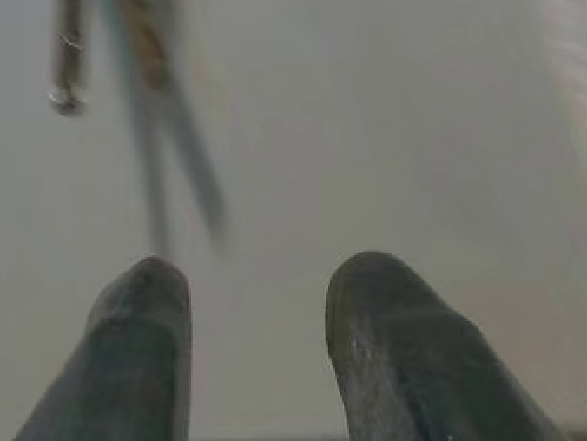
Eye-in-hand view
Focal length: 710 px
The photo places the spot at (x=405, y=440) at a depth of 6.5 centimeters.
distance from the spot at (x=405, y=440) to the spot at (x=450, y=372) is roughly 0.8 centimeters
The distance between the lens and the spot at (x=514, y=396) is 6.6 centimeters.
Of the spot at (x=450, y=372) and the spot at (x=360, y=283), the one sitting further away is the spot at (x=360, y=283).
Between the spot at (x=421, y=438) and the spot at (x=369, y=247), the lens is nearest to the spot at (x=421, y=438).
